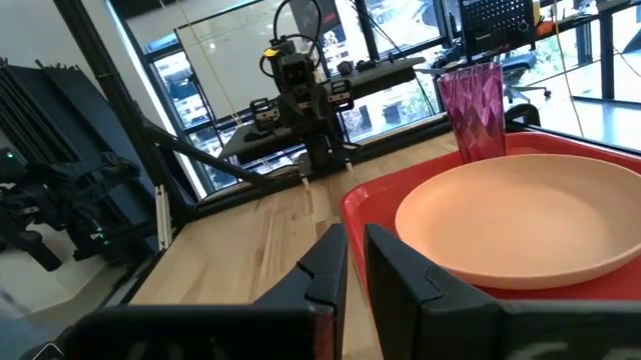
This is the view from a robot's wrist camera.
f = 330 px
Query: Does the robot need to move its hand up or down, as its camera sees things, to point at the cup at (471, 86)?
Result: up
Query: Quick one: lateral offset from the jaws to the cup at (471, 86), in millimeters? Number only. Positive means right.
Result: 198
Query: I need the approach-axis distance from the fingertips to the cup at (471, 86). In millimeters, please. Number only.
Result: 390
